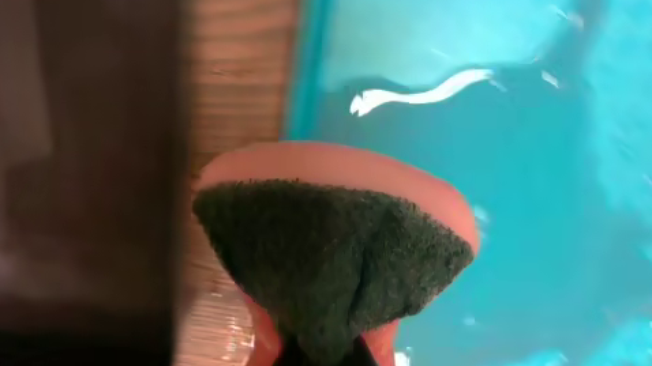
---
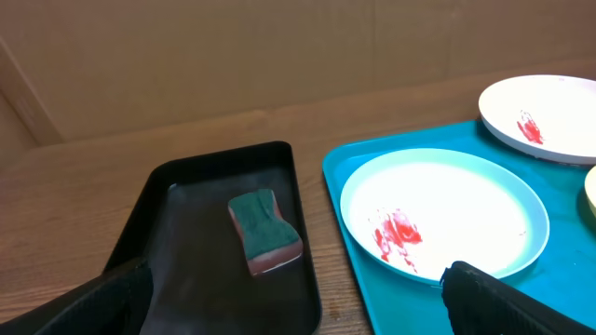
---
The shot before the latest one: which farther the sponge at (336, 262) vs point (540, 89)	Point (540, 89)
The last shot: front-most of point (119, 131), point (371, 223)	Point (371, 223)
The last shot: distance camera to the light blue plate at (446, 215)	12.2 inches
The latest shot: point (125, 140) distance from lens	23.4 inches
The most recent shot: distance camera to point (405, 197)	13.3 inches
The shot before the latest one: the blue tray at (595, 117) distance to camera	9.5 inches
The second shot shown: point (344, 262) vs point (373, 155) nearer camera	Point (344, 262)
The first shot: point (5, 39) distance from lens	9.0 inches
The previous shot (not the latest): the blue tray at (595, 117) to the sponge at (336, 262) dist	8.6 inches
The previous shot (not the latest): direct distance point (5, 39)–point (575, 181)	12.5 inches
